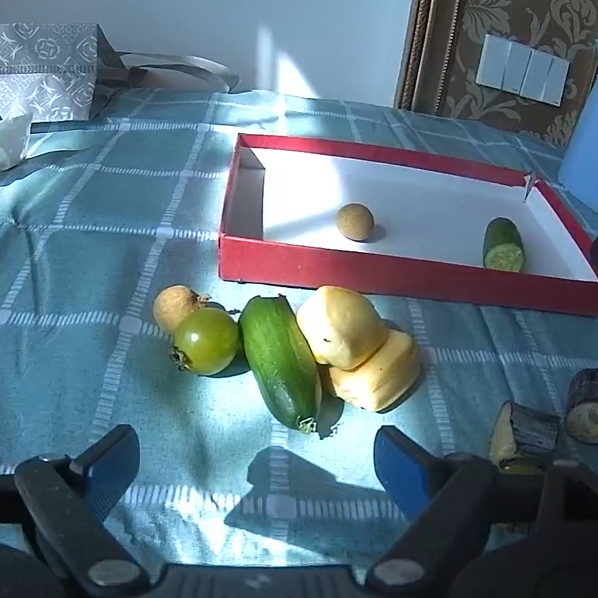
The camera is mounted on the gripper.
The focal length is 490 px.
Hauling the brown fruit at pixel 173,305 over to the whole cucumber, which side of the brown fruit at pixel 173,305 is the trailing side, right or left? Left
If motion from the brown fruit at pixel 173,305's position to the whole cucumber's position continued one more equal step, would it end up to the right or left of the whole cucumber? Right
Which thirds line would the tray at pixel 404,284 have to cross the centre of the frame to reach: left or right? Left
